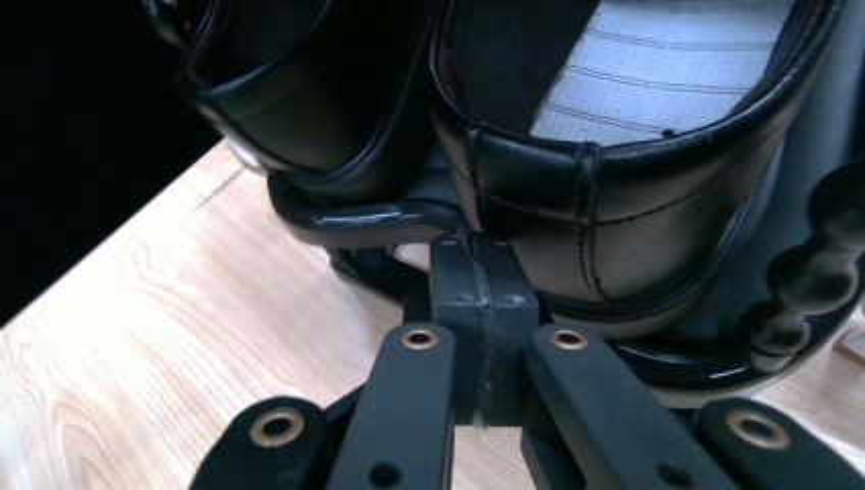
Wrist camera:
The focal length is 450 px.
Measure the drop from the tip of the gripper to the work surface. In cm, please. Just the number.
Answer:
16.8
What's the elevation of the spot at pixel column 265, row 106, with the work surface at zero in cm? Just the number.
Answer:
18.2
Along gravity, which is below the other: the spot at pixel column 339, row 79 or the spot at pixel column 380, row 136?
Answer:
spot at pixel column 380, row 136
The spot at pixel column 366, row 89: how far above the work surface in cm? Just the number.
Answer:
16.3
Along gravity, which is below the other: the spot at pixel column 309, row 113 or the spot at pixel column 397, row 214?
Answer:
spot at pixel column 397, row 214
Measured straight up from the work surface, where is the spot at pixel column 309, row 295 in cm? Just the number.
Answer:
0.0
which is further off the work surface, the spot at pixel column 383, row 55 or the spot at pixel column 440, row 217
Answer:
spot at pixel column 383, row 55
